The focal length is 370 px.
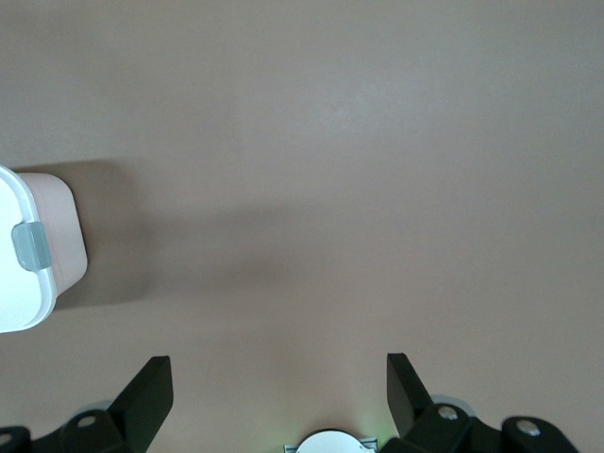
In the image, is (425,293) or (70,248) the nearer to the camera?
(70,248)

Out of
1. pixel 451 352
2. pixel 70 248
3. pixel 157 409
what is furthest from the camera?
pixel 451 352

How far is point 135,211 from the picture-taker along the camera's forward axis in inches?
24.76

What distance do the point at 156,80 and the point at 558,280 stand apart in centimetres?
77.5

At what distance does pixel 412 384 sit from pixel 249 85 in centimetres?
55.7

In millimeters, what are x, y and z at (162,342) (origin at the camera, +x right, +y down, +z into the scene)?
(-265, 213, 680)

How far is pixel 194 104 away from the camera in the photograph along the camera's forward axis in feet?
1.941

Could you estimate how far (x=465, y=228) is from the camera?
0.634 meters

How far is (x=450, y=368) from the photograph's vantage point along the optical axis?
69.1 centimetres

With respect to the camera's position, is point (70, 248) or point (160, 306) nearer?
point (70, 248)

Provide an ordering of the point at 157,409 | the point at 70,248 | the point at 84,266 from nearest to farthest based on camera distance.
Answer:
1. the point at 157,409
2. the point at 70,248
3. the point at 84,266

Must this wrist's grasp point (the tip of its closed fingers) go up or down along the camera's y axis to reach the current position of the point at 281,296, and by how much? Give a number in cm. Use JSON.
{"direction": "down", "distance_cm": 6.4}

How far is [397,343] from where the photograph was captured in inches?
26.78

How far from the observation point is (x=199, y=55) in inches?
22.67

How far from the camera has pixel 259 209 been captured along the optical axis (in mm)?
628

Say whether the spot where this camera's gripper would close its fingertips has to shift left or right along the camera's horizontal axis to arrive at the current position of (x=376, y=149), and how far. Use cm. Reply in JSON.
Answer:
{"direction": "right", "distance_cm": 13.0}

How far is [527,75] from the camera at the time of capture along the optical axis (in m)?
0.581

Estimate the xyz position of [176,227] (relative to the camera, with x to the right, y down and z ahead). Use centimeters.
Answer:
(-22.3, 0.0, 63.4)

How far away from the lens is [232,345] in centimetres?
68.1

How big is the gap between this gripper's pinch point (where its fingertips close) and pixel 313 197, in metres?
0.474

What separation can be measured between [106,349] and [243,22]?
628 millimetres

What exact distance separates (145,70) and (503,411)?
2.953ft

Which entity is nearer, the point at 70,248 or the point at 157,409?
the point at 157,409

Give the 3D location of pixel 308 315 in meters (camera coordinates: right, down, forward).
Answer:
(0.007, 0.160, 0.668)

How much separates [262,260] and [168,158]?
23.5 centimetres

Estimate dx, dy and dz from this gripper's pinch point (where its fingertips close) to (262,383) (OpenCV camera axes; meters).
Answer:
(-0.069, 0.239, 0.534)

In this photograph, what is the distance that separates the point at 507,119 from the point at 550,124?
7.4 centimetres
